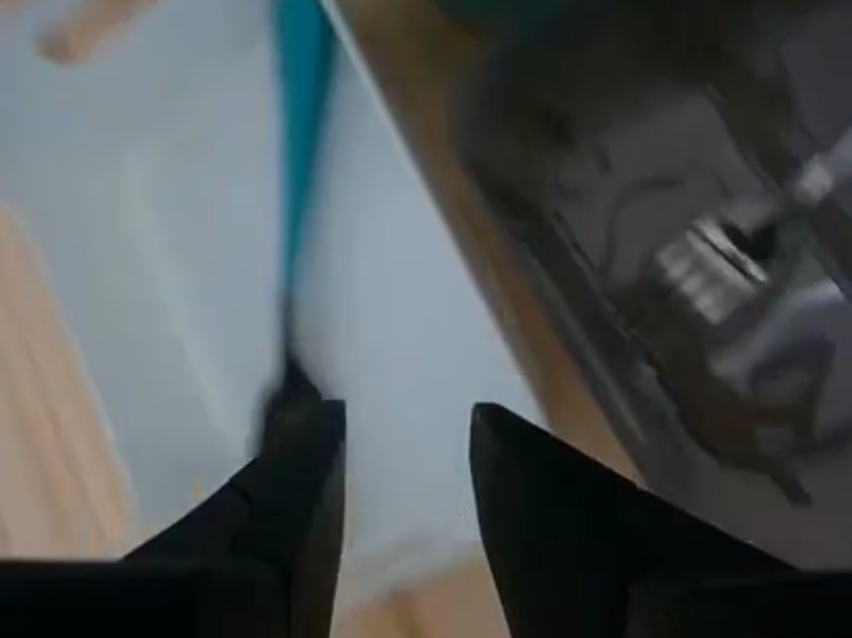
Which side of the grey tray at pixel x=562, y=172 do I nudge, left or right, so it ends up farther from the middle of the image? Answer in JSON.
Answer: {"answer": "left"}
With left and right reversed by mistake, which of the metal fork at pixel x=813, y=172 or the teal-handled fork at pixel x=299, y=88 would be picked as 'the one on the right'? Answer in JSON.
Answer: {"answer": "the teal-handled fork"}
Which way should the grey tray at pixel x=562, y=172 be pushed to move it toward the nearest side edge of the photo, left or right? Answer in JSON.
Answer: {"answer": "right"}
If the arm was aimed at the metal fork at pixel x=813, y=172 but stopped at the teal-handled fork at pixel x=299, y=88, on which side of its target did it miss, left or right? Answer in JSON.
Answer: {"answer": "left"}
